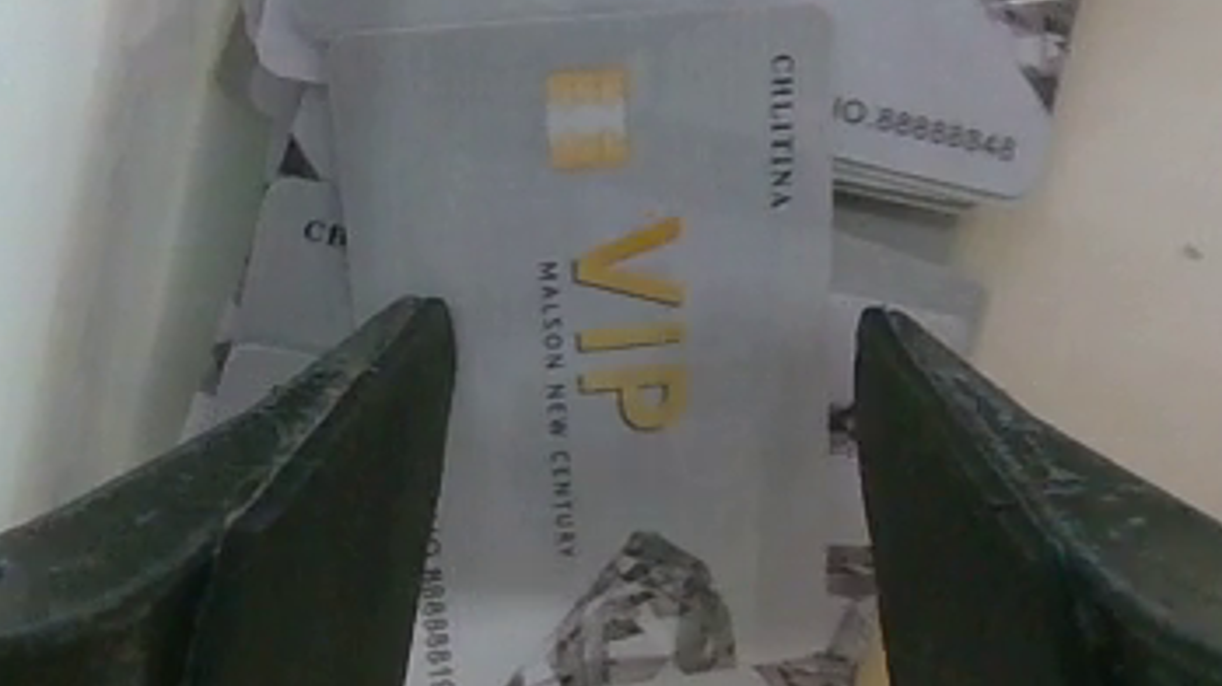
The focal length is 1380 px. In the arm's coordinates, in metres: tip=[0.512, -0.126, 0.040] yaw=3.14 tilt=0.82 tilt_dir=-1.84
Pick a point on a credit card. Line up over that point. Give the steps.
Credit card: at (607, 187)
Where the gripper would land: (650, 324)
Error right in the image ≈ -0.005 m
Error up in the image ≈ 0.017 m
Image right, in the arm's axes = (cos(yaw), sin(yaw)) = (cos(3.14), sin(3.14)) = (-1.000, 0.002)
Image up, in the arm's axes = (-sin(yaw), cos(yaw)) = (-0.002, -1.000)
Move = error right × image right + error up × image up = -0.005 × (-1.000, 0.002) + 0.017 × (-0.002, -1.000) = (0.005, -0.017) m
New position = tip + move = (0.512, -0.126) + (0.005, -0.017) = (0.517, -0.143) m
Length of the move = √(0.005² + (-0.017)²) = 0.018 m
Lined up to begin with (within 0.02 m)? 0.018 < 0.02, so yes
